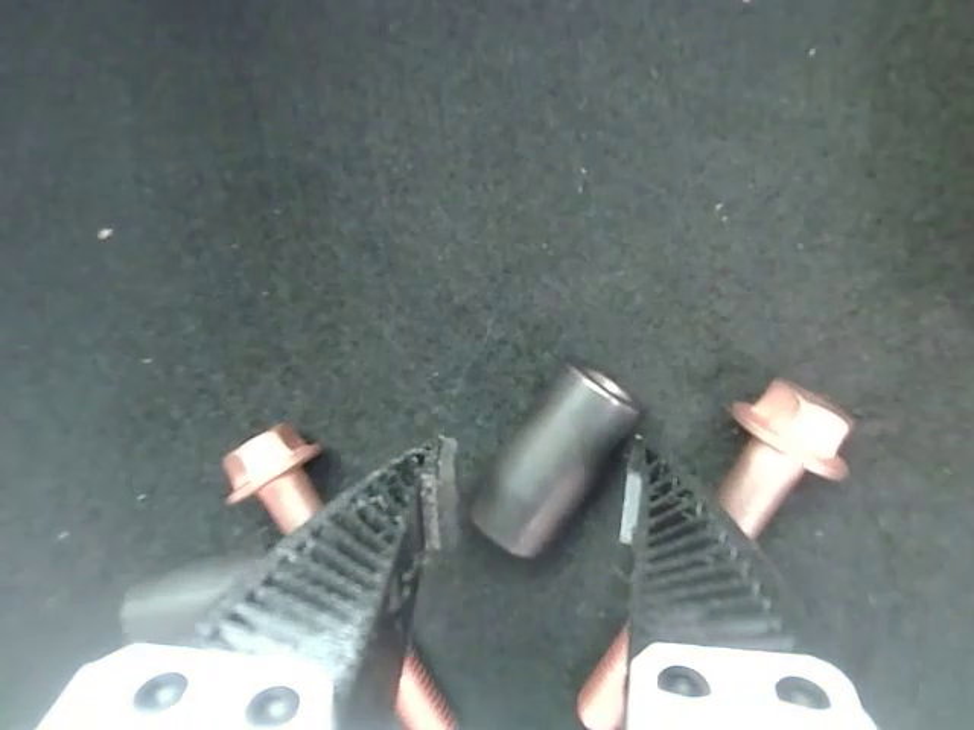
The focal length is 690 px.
how long is the sleeve at pixel 550,452
about 3.7cm
What's the grasp width for the sleeve at pixel 550,452?
about 1.7cm
What's the length of the vector from the copper-coloured bolt at pixel 781,446 to the sleeve at pixel 550,452?
about 3.8cm
